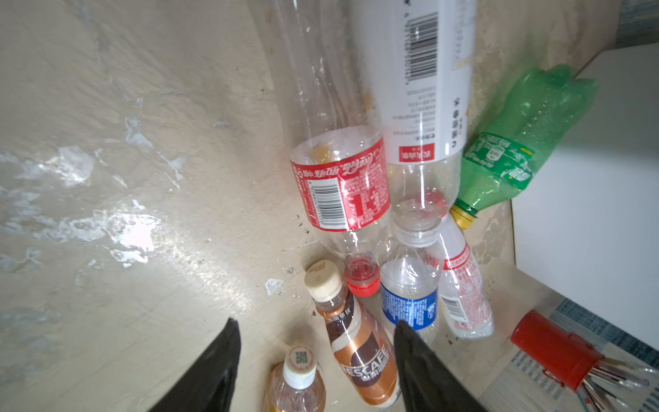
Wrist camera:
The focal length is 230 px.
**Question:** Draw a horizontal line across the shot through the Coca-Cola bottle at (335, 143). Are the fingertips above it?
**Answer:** no

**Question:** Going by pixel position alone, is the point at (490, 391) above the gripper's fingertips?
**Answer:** no

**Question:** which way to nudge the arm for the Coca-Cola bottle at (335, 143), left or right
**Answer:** right

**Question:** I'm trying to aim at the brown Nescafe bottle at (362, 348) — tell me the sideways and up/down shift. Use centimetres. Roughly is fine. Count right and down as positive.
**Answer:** 4, 12

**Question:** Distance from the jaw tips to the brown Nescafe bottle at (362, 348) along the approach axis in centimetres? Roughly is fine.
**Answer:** 7

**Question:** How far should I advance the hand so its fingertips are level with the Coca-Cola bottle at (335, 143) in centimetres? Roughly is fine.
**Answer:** 6

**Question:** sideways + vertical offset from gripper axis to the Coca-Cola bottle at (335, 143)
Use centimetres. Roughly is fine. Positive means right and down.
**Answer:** 1, -6

